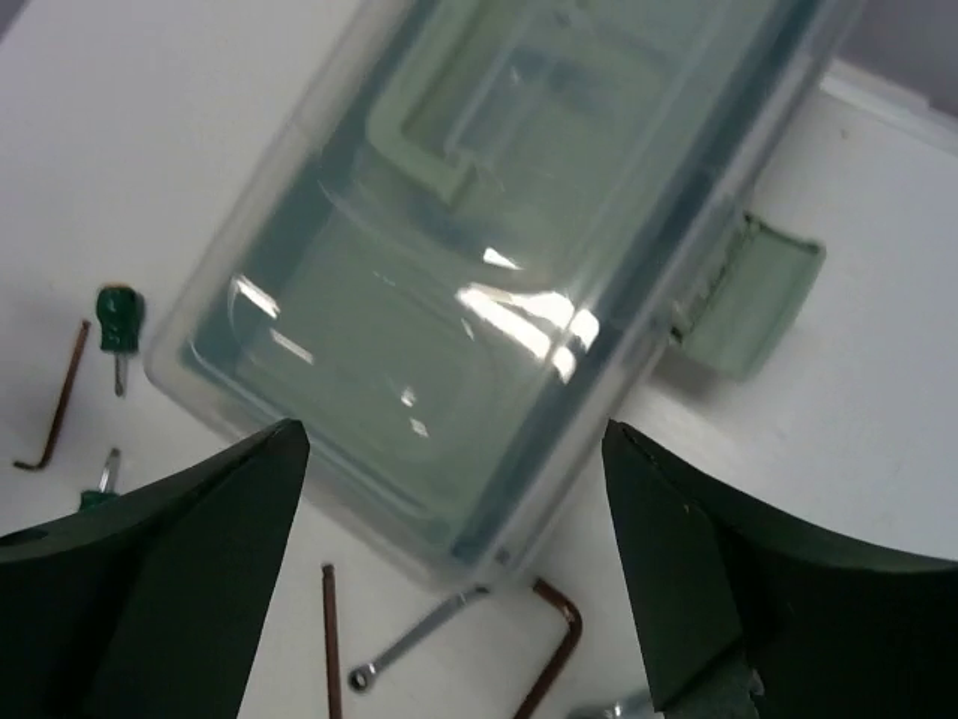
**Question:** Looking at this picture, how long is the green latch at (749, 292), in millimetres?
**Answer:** Approximately 87 millimetres.

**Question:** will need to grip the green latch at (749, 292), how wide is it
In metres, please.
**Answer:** Approximately 0.046 metres.

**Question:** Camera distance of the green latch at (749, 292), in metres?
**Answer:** Approximately 0.326 metres.

